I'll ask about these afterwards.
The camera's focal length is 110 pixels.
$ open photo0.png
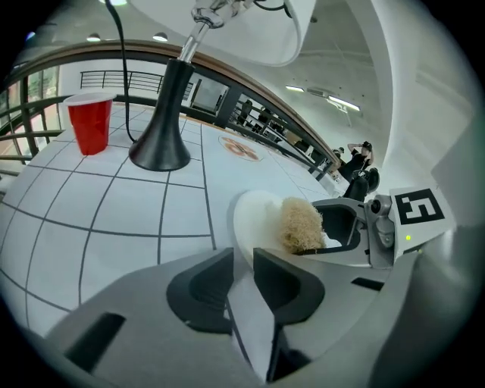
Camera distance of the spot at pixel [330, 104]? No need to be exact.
325 cm

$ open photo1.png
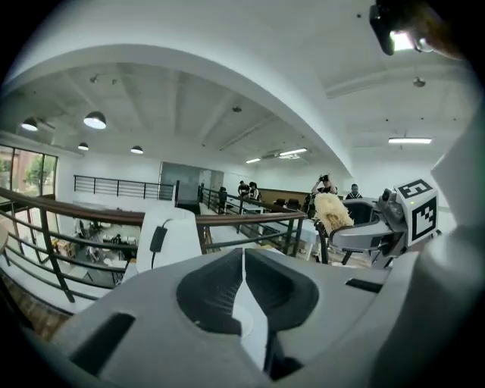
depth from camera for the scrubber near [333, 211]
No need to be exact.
15 cm

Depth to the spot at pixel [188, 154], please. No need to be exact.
500 cm

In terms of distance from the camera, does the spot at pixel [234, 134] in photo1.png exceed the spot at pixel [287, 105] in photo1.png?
Yes

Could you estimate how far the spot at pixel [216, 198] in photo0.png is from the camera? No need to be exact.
15 cm

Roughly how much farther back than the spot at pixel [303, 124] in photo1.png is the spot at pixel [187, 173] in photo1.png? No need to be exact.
412 cm

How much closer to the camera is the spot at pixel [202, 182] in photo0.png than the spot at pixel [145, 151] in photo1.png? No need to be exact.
370 cm

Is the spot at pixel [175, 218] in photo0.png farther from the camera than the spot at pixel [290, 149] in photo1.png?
No

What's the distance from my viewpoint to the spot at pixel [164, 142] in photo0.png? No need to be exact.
13 cm

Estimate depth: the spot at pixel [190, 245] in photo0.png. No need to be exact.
10 cm

